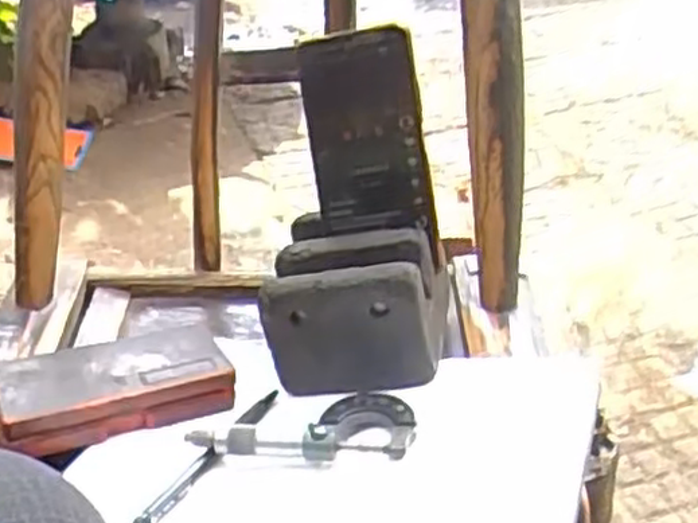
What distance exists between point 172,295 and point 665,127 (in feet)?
3.842

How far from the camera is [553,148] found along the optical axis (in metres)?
1.517

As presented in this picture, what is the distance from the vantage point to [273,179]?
1.466 metres

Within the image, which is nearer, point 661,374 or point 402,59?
point 402,59

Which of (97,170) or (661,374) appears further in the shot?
(97,170)

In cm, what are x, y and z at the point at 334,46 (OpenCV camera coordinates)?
(-1.0, -14.2, 59.4)

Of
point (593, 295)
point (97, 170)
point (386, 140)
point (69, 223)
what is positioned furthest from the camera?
point (97, 170)

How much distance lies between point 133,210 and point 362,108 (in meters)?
0.873

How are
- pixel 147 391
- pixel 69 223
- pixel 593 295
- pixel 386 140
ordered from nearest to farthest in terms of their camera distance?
pixel 147 391
pixel 386 140
pixel 593 295
pixel 69 223

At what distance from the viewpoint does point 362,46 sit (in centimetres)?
58.7

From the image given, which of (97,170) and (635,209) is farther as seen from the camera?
(97,170)

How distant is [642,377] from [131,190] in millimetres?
863

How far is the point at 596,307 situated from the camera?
1157mm

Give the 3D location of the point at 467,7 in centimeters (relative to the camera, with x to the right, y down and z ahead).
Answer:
(7.9, -17.0, 60.3)

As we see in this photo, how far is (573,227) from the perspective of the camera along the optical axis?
1.342m

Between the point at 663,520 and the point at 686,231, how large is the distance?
55.1cm

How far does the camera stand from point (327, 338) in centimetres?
56.1

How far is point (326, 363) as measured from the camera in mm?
568

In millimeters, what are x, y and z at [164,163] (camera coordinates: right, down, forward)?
(-322, -171, 1558)

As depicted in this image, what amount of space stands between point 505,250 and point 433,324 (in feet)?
0.282

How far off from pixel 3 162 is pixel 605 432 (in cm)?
107.7

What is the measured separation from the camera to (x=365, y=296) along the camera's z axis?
543mm

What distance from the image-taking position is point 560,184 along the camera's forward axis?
1.430 m
